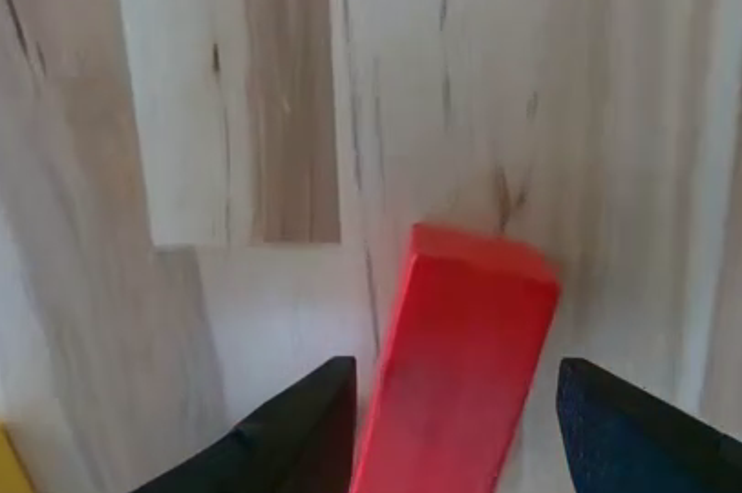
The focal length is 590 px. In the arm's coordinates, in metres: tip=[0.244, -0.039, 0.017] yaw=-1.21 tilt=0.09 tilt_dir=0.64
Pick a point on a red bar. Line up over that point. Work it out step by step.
Red bar: at (479, 287)
Going straight down, the gripper lands at: (467, 380)
Error right in the picture ~ 0.002 m
Error up in the picture ~ 0.019 m
Picture right, in the arm's axes = (cos(yaw), sin(yaw)) = (cos(-1.21), sin(-1.21)) = (0.353, -0.936)
Picture up, in the arm's axes = (-sin(yaw), cos(yaw)) = (0.936, 0.353)
Move = error right * picture right + error up * picture up = 0.002 * (0.353, -0.936) + 0.019 * (0.936, 0.353) = (0.018, 0.005) m
Target = tip + move = (0.244, -0.039) + (0.018, 0.005) = (0.262, -0.034) m
Length of the move = sqrt(0.018**2 + 0.005**2) = 0.019 m
Already lined up (within 0.02 m)? 0.019 < 0.02, so yes
